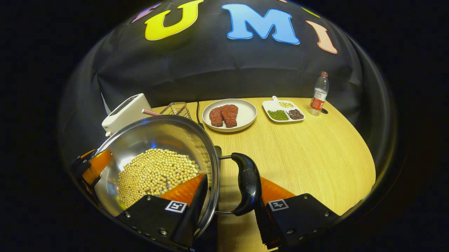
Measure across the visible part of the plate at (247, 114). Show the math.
Real size ≈ 19.9 cm
Edges: (202, 115), (256, 115)
Apparent size = 256 − 202 = 54 px
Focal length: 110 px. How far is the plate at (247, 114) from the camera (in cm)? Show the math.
Depth = focal length × real size ÷ apparent size = 110 × 19.9 ÷ 54 = 40.5 cm
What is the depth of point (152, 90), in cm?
46.4
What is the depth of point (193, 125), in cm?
15.3
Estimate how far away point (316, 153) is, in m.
0.246
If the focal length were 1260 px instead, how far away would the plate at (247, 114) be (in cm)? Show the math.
Depth = focal length × real size ÷ apparent size = 1260 × 19.9 ÷ 54 = 464.3 cm
